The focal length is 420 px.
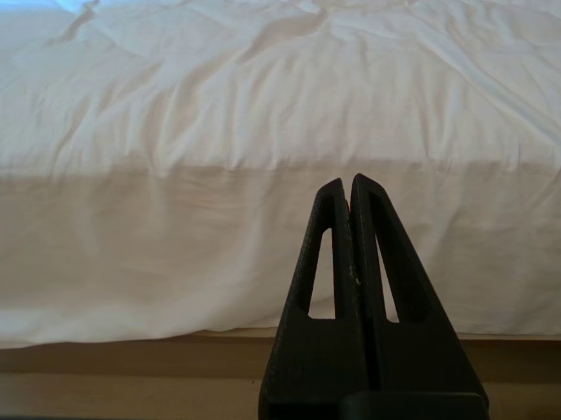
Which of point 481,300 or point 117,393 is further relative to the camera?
point 117,393

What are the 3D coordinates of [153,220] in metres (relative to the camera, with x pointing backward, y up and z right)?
(-0.399, -0.010, -0.116)

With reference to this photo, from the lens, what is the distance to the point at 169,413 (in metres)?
0.756

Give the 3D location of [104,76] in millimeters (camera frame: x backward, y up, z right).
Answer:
(-425, 131, -171)

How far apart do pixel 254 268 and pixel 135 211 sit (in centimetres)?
12.1

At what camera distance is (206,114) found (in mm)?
379

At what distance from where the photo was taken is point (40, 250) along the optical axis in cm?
44.2

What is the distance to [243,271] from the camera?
411 mm

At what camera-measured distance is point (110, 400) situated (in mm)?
786

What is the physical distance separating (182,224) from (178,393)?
51.2 centimetres

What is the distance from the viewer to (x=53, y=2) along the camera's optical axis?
60.0cm

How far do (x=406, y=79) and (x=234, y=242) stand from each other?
0.716 ft

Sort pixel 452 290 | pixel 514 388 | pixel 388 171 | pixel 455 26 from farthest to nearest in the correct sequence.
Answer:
1. pixel 514 388
2. pixel 455 26
3. pixel 452 290
4. pixel 388 171

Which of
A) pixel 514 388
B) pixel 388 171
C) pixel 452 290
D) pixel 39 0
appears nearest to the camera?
pixel 388 171

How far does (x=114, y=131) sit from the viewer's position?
378mm

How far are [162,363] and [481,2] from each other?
0.755m

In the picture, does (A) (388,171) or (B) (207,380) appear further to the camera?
(B) (207,380)

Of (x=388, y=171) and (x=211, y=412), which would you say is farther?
(x=211, y=412)

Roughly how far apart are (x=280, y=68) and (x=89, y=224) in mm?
233

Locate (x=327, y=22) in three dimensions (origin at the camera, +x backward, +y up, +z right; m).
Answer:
(-0.489, 0.218, 0.055)

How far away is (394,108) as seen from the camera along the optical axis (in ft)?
1.189

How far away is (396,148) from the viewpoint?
13.72 inches

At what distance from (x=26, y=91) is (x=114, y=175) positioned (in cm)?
13.4
